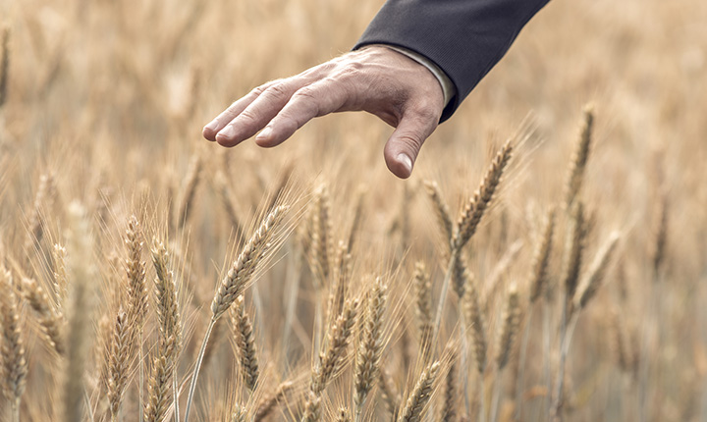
What's the real length of the wheat ear at x=370, y=345, longest dimension? Give it in meters. Format: JSON
Answer:
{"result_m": 0.095}
How broad is the wheat ear at x=370, y=345? Give it in meters. Format: JSON
Answer:
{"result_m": 0.016}
In this picture, how far from the camera is the wheat ear at x=370, y=345? Give it in meters. Format: JSON
Answer:
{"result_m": 0.580}
